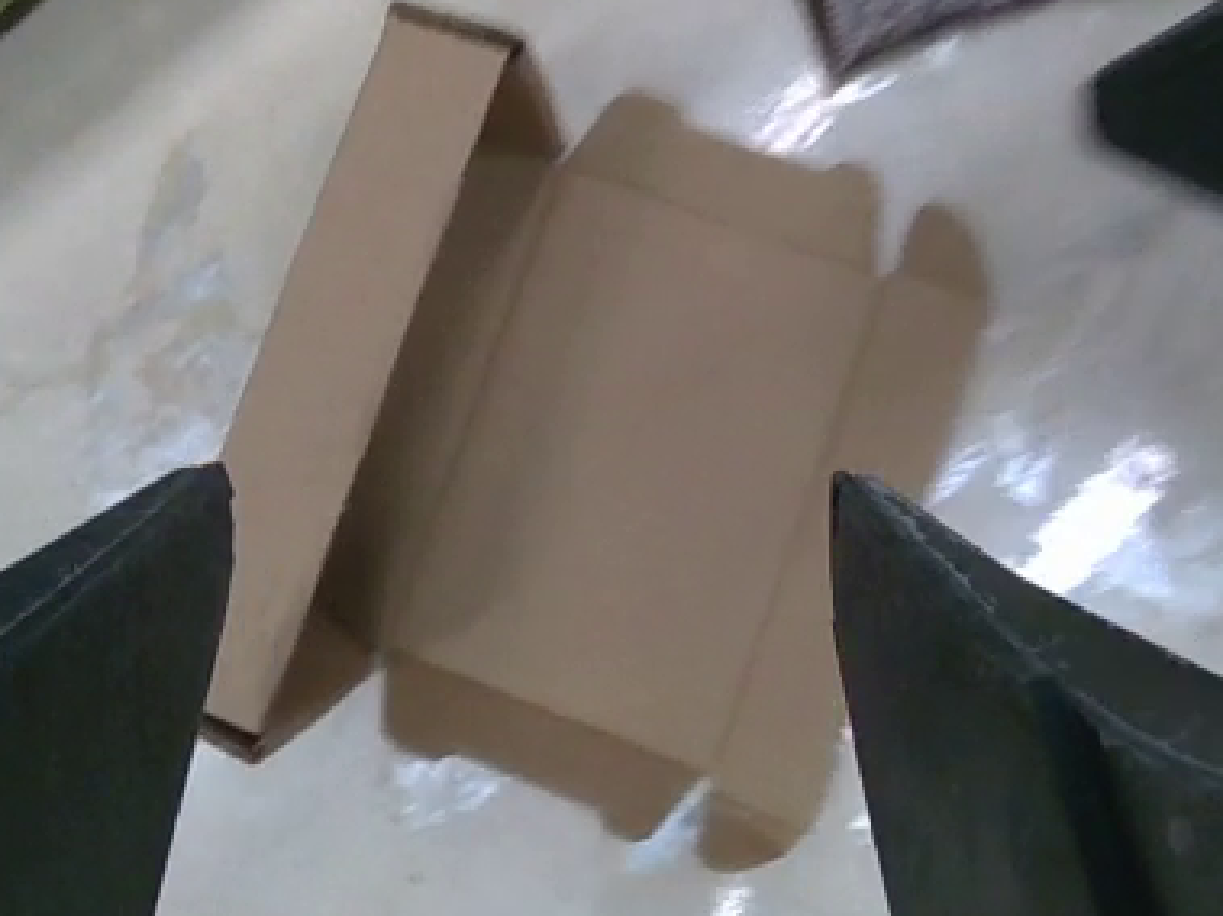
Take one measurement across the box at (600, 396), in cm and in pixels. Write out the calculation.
True size ≈ 15.4 cm
Edge pixels: (476, 756), (693, 131)
Apparent size = √((693 − 476)² + (756 − 131)²) = 662 px
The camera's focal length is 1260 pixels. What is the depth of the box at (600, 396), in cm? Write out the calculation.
Distance from the camera = focal length × true size / apparent size = 1260 × 15.4 / 662 = 29.3 cm
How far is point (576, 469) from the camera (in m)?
0.294
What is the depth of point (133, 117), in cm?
31.1
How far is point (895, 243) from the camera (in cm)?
29.4
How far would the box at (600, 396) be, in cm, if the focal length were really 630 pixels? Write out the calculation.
Distance from the camera = focal length × true size / apparent size = 630 × 15.4 / 662 = 14.7 cm
